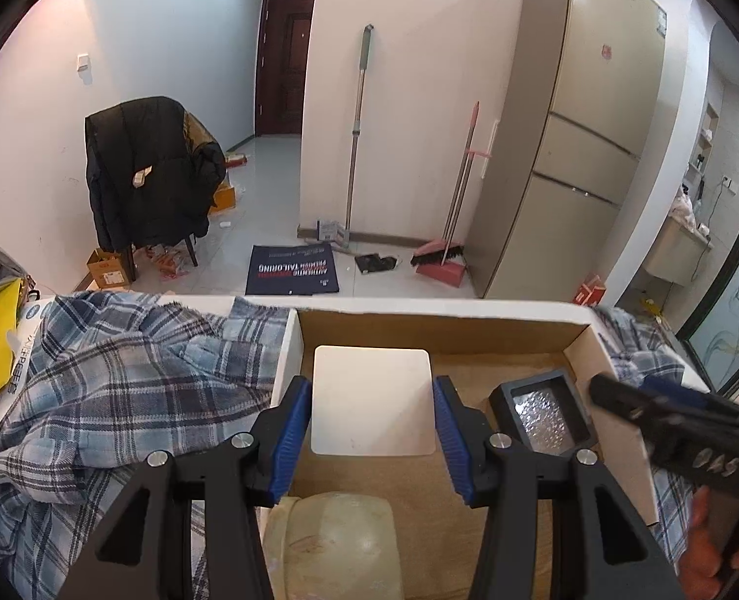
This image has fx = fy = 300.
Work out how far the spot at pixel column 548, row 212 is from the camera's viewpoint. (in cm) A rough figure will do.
102 centimetres or so.
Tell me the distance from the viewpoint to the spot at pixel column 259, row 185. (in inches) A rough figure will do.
The camera is 88 inches from the spot at pixel column 259, row 185.
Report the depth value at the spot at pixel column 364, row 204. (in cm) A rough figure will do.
154 centimetres or so.
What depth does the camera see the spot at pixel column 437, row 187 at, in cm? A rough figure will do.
Maybe 146 centimetres.
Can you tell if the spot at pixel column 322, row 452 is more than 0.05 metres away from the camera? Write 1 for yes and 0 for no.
1
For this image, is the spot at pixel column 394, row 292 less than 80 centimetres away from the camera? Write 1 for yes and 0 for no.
0
